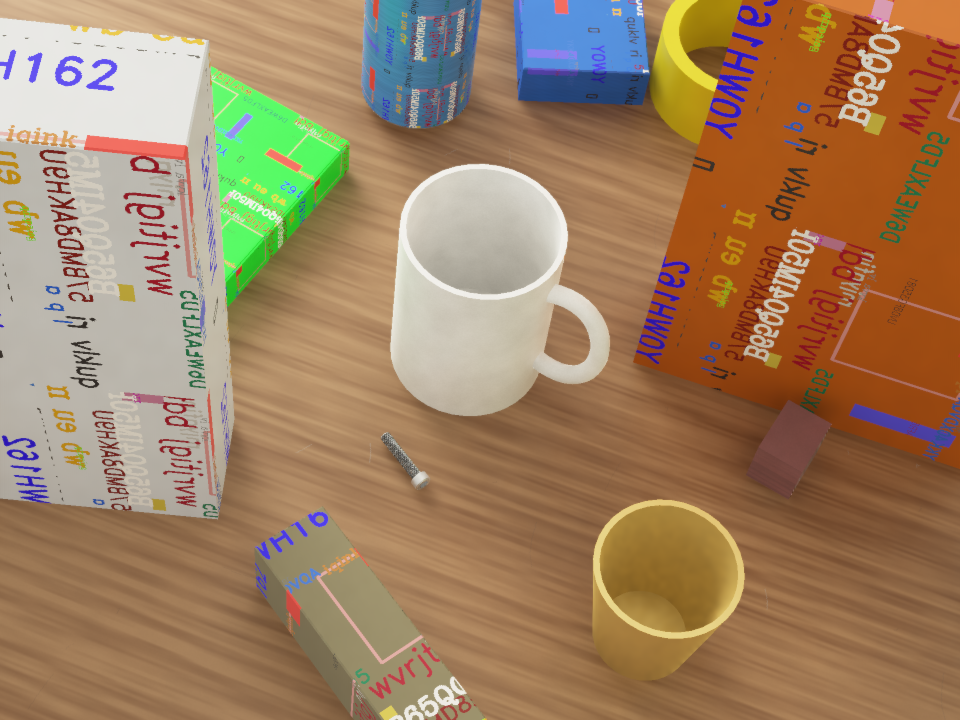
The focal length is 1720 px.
The vector from the box seen at <581, 51> to the block seen at <788, 449> has a length of 0.287 m.
Out of the box seen at <581, 51> and pixel <786, 217>, the one further from the camera is the box seen at <581, 51>.
The distance from the camera to the mug seen at <485, 255> comes out to 0.934 m.
Behind the cup seen at <661, 586>, at a greater camera distance, sits pixel <568, 73>, by 0.159 m.
